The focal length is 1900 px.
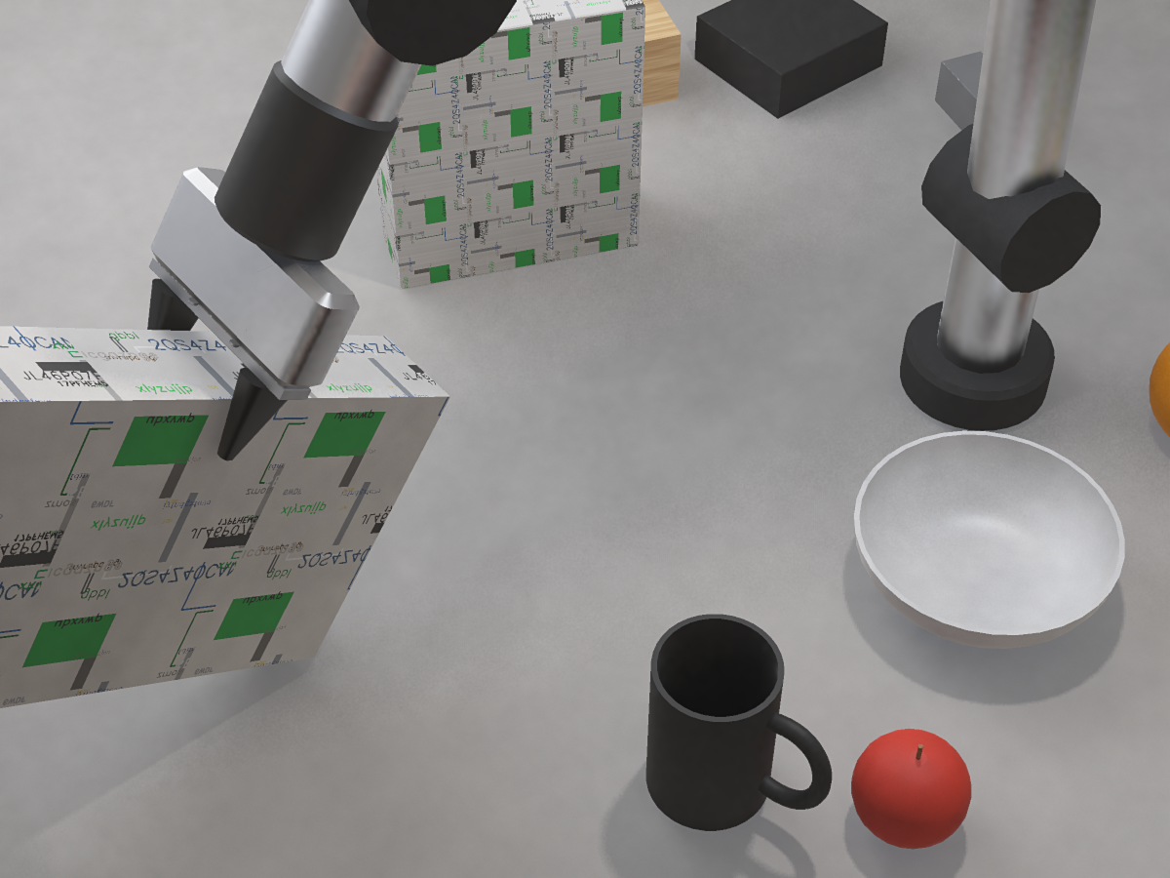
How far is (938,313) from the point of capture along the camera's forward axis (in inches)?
47.67

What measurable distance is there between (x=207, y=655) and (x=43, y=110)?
0.60 meters

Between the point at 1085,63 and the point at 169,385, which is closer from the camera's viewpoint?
the point at 169,385

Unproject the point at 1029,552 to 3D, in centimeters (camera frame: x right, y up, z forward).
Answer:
(26.1, -6.7, 111.4)

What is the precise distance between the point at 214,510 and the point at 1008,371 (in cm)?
52.0

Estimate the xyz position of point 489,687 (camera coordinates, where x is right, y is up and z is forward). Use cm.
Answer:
(-5.3, -13.8, 105.3)

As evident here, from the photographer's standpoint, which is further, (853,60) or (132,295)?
(853,60)

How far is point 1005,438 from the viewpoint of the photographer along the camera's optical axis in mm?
1120

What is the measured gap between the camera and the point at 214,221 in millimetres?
863

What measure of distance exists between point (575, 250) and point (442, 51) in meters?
0.50

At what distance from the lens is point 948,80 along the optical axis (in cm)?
139.4

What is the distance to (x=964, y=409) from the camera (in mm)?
1172

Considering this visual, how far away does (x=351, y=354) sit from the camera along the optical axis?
973 mm

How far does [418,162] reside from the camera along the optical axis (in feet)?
3.95

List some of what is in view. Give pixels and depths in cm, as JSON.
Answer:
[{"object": "box", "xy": [789, 48], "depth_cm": 139.9}, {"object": "bowl", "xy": [988, 538], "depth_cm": 112.2}]

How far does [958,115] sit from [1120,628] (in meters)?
0.47

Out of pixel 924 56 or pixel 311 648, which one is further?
pixel 924 56

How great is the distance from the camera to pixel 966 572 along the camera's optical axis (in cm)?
110.5
